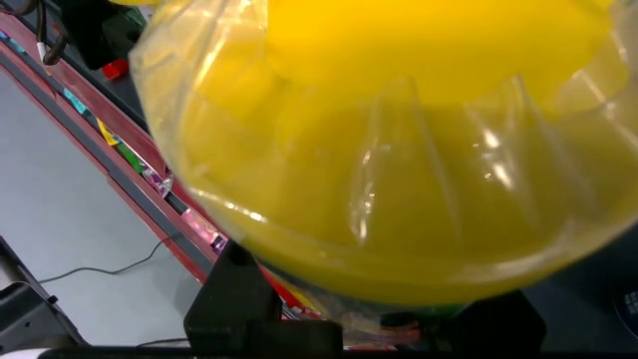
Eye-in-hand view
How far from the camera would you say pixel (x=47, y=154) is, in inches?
56.4in, roughly.
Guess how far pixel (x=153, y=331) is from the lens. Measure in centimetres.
About 110.4cm.
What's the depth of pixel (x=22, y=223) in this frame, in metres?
It's 1.288m away.
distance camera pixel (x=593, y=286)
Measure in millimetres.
Approximately 294mm.
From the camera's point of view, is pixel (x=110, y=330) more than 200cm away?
No.
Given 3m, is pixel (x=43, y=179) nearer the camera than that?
Yes.
